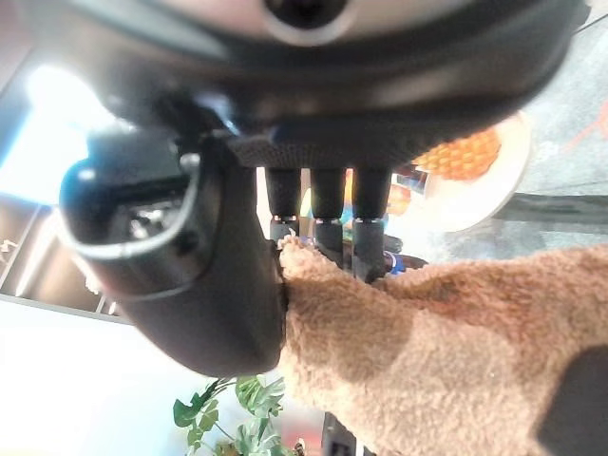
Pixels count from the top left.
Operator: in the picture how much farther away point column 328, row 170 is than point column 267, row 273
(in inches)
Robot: 1.9
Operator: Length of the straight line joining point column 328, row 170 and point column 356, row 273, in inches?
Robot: 2.2
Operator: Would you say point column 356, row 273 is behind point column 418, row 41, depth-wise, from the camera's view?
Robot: yes
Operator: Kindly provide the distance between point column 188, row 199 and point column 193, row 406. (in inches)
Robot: 54.6
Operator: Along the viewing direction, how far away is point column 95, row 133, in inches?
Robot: 2.0
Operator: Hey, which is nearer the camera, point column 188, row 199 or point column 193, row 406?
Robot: point column 188, row 199
